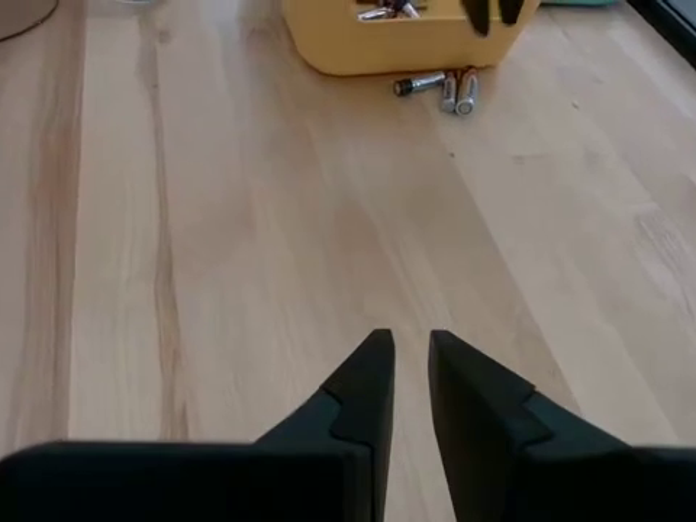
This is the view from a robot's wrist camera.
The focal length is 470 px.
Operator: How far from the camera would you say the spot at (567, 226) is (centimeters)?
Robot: The depth is 28.9 centimeters.
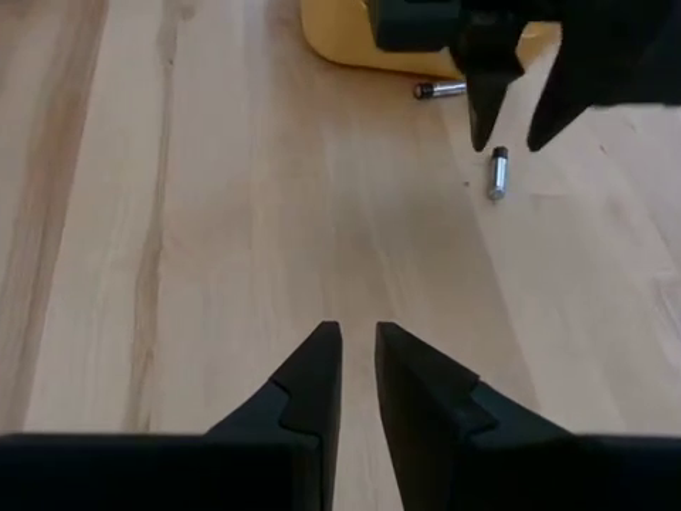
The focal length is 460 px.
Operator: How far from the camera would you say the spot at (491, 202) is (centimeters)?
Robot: The depth is 28.9 centimeters.
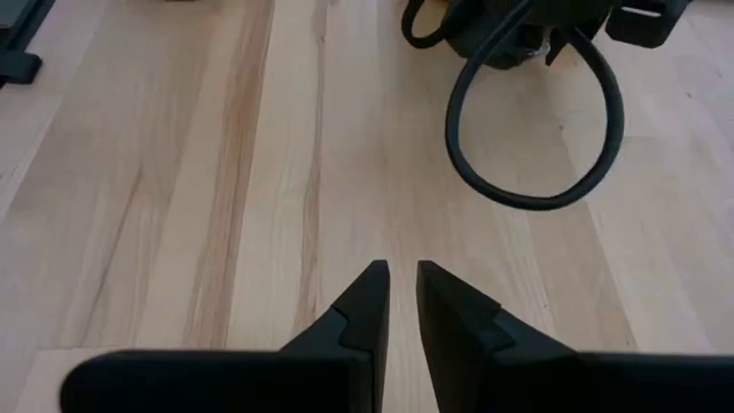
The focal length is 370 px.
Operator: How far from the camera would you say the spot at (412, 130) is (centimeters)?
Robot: The depth is 26.5 centimeters.
